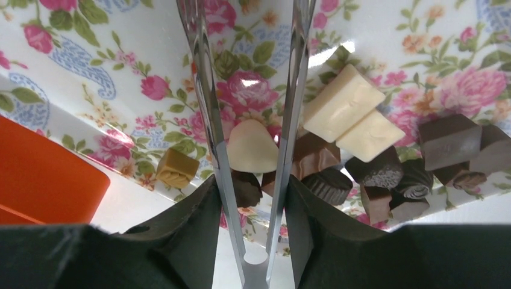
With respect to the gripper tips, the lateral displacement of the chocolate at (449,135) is 4.1 in to the right.
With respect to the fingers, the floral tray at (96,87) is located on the left.
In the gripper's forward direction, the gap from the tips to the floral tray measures 1.2 in.
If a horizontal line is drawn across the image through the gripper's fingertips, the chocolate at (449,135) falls above it.
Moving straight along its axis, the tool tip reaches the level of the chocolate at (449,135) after 0.4 in.
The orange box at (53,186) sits 5.0 in from the gripper's fingertips.
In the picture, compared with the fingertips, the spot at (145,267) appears lower.
